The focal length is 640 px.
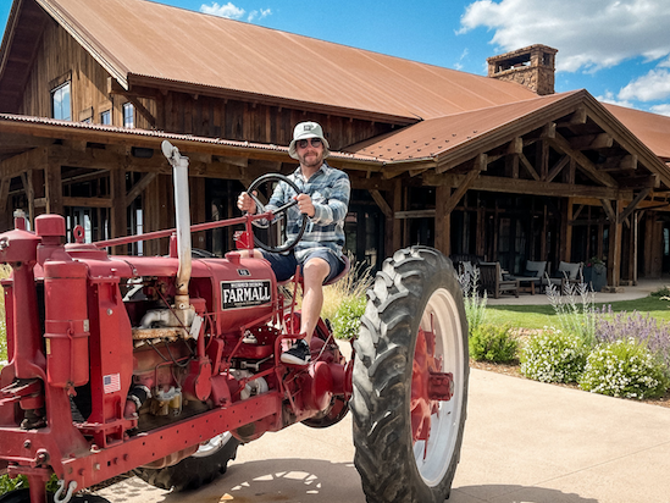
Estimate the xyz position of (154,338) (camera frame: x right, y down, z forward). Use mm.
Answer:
(-661, 320, 2348)

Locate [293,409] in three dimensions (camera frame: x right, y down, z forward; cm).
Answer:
(-19, 73, 296)

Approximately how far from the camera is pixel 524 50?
25576 millimetres

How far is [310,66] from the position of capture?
15816mm

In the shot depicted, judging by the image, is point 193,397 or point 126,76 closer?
point 193,397

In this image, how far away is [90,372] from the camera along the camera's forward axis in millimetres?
1999

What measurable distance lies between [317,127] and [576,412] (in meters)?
3.19

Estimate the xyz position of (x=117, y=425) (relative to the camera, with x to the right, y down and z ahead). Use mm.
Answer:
(-690, 553, 2030)

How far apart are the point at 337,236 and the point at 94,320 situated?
159cm

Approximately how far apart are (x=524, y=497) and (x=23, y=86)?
17.8 m

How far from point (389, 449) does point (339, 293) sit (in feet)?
20.6

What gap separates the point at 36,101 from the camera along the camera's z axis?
16.6m

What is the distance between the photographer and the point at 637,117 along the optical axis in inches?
1077

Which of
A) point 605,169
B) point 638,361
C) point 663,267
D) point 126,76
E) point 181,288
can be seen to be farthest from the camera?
point 663,267

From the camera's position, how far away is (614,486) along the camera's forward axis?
3434mm

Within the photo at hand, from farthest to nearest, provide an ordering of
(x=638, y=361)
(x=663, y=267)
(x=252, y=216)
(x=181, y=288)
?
1. (x=663, y=267)
2. (x=638, y=361)
3. (x=252, y=216)
4. (x=181, y=288)

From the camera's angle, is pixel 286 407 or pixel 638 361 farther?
pixel 638 361

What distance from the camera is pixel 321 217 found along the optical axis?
10.0ft

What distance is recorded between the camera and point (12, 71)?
55.6ft

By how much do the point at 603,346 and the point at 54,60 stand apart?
14.0 metres

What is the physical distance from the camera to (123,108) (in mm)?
12746

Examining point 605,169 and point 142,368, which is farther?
point 605,169

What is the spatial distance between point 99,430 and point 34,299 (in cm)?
45
